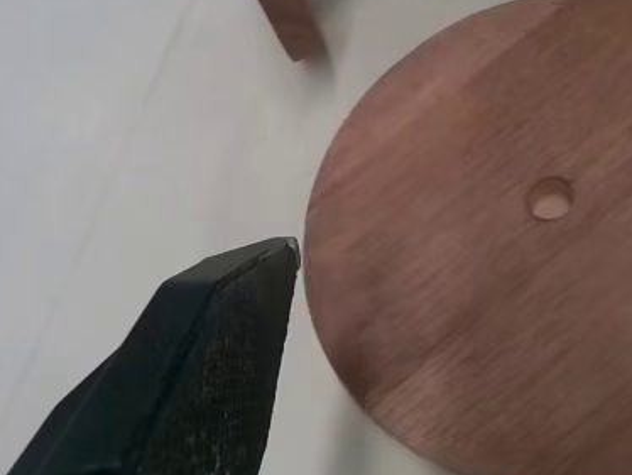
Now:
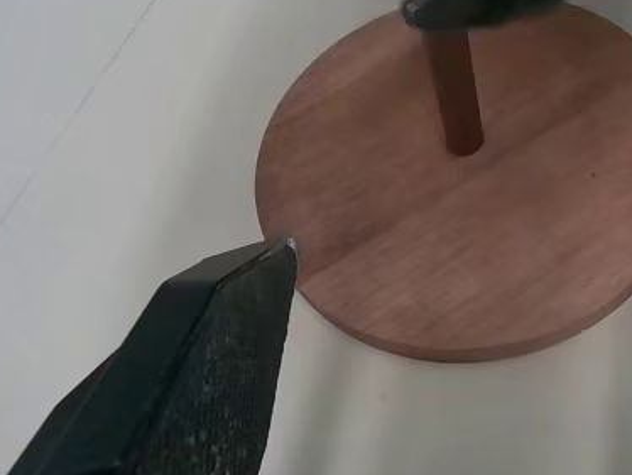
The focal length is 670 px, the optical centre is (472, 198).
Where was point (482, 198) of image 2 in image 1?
[583, 278]
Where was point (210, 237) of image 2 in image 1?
hidden
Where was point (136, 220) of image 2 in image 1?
hidden
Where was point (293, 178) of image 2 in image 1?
[345, 265]
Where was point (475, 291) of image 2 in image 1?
[590, 409]
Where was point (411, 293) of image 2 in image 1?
[508, 415]
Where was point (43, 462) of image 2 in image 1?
on the gripper
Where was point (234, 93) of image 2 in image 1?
[267, 153]
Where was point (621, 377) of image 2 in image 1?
out of view
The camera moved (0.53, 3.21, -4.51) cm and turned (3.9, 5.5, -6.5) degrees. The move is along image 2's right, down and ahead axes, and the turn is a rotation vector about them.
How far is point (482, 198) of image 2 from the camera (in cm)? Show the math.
Match in image 1: (583, 278)
Lens distortion: small
Corrected for the turn = (583, 278) rotated by (-3.9, -5.5, 6.5) degrees = (506, 332)
Shift in y = 332 − 198 = 134 px
Pixels from centre = 332 − 198 = 134 px
Depth = (focal length × move down − pixels from centre × move ahead) ÷ shift = (670 × 3.21 − 134 × (-4.51)) ÷ 134 = (2150.7 − (-604.34)) ÷ 134 = 2755.04 ÷ 134 = 20.6 cm
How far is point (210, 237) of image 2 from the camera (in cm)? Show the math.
Match in image 1: hidden, so can't triangulate
Depth by eye ≈ 22.6 cm
